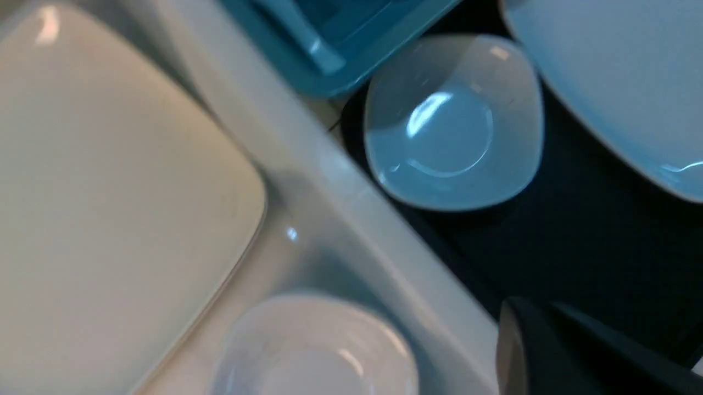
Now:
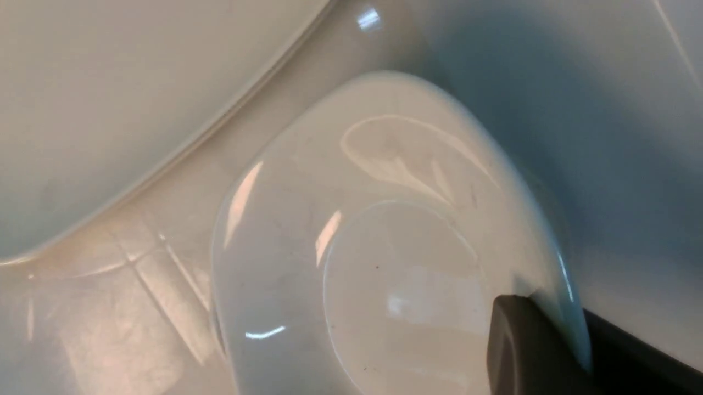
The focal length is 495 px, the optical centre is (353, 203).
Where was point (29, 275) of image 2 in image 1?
out of view
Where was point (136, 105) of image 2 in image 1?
[134, 317]
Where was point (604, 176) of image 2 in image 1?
hidden
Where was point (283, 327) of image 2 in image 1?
out of view
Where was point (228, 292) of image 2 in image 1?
out of view
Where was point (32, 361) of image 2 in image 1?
out of view
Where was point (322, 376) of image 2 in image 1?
out of view
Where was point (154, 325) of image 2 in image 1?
out of view
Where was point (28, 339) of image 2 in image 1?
out of view
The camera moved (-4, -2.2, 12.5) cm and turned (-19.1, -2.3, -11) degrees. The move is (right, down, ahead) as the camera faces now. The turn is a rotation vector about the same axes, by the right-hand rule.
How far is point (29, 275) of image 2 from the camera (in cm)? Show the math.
Match in image 1: out of view, so can't triangulate
Estimated depth: about 25.0 cm
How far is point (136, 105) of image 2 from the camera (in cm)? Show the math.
Match in image 1: (134, 317)
Lens distortion: small
Without the rotation = (134, 317) rotated by (19.1, 2.3, 11) degrees = (157, 109)
Disparity in x = 157 - 136 = 21 px
Pixels from centre = 157 - 353 = -196 px
Depth = (focal length * move right - pixels from centre * move ahead) / disparity = (495 * (-4) - (-196) * 12.5) / 21 = (-1980 - (-2450)) / 21 = 470 / 21 = 22.4 cm
